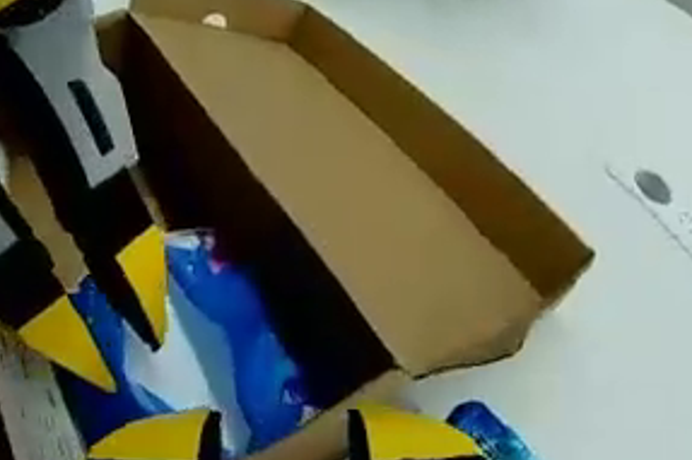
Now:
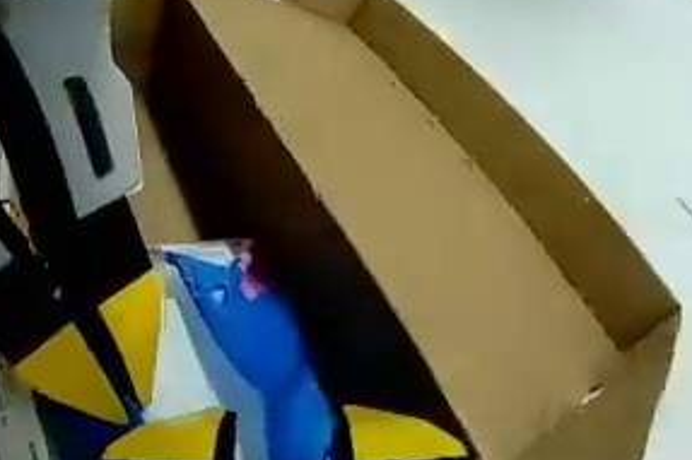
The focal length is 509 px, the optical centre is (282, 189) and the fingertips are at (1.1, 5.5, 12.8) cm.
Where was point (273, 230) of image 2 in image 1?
[230, 219]
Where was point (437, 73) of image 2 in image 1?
[365, 78]
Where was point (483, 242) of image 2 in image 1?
[406, 213]
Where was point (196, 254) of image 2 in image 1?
[168, 240]
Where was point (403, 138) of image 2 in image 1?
[338, 133]
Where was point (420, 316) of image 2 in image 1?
[359, 284]
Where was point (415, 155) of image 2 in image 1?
[349, 146]
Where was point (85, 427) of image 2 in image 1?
[81, 386]
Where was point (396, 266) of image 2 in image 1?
[336, 243]
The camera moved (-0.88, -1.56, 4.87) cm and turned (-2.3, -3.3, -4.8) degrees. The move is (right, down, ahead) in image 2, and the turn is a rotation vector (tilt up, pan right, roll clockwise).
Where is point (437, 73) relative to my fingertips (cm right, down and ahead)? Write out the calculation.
In image 1: (365, 78)
Lens distortion: too large to triangulate
Depth ≈ 30.5 cm
Right of the camera ≈ 9.8 cm
Down from the camera ≈ -7.3 cm
From the fingertips = (right, down, depth) - fingertips = (9.8, -7.3, 30.5) - (1.1, 5.5, 12.8) = (8.7, -12.8, 17.7) cm
Between the fingers? no
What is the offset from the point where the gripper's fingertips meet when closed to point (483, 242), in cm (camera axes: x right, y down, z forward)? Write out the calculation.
In image 1: (406, 213)
Lens distortion: too large to triangulate
Depth ≈ 21.1 cm
Right of the camera ≈ 8.9 cm
Down from the camera ≈ 2.3 cm
From the fingertips = (right, down, depth) - fingertips = (8.9, 2.3, 21.1) - (1.1, 5.5, 12.8) = (7.8, -3.2, 8.3) cm
Between the fingers? no
